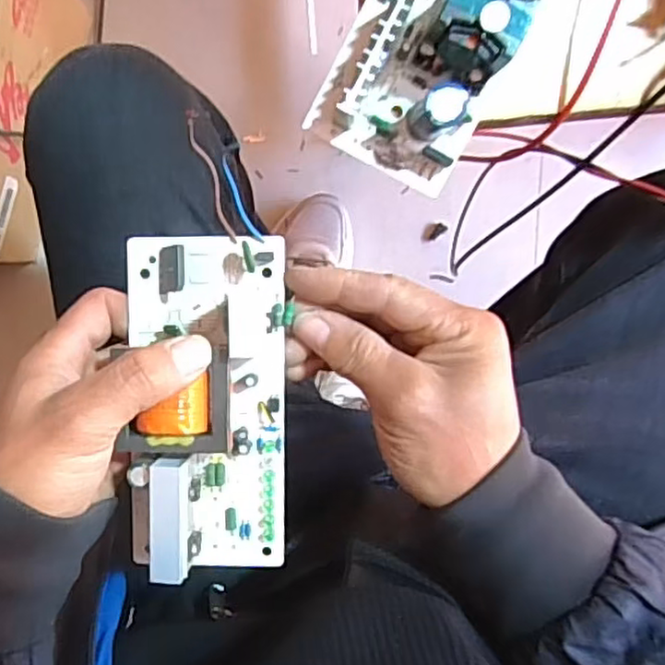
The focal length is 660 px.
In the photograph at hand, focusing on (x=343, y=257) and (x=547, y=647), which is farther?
(x=343, y=257)

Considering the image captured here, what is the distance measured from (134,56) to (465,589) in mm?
338

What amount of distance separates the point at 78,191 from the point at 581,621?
0.33m

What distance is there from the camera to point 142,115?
14.42 inches

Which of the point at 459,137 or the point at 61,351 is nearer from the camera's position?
the point at 61,351

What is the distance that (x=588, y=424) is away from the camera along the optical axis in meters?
0.47

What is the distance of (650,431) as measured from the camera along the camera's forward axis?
47.2 cm

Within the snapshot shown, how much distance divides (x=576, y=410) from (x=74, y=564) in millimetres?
337

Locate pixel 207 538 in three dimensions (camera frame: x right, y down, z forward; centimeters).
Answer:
(-6.4, 10.4, 32.3)

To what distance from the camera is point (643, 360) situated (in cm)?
49.5

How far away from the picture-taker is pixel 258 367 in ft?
1.07

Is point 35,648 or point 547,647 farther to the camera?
point 547,647

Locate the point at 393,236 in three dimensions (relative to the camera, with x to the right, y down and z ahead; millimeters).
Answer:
(72, -121, 888)

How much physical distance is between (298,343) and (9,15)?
46.3 centimetres

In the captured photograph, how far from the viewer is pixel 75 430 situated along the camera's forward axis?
25.0cm

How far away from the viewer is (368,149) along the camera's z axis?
32.5 cm

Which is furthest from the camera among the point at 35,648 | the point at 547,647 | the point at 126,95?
the point at 126,95

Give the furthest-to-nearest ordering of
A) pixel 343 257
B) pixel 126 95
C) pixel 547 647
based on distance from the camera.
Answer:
pixel 343 257 → pixel 126 95 → pixel 547 647

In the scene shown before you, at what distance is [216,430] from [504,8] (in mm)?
209

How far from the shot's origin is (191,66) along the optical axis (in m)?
0.85

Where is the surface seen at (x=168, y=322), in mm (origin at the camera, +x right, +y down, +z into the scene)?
(-82, -5, 321)

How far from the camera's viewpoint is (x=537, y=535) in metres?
0.30

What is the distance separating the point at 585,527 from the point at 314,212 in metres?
0.57
